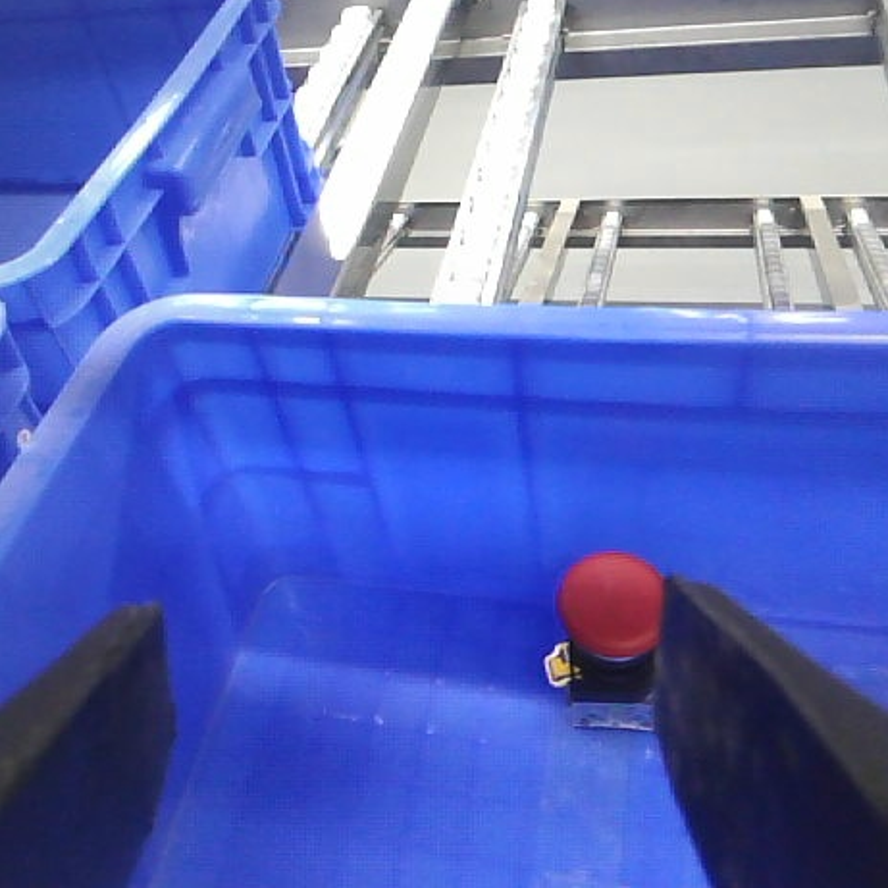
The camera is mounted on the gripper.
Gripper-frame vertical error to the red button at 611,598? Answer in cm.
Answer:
down: 9.8cm
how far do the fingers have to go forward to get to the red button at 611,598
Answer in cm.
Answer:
17.0cm
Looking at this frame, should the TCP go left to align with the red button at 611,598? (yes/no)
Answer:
no
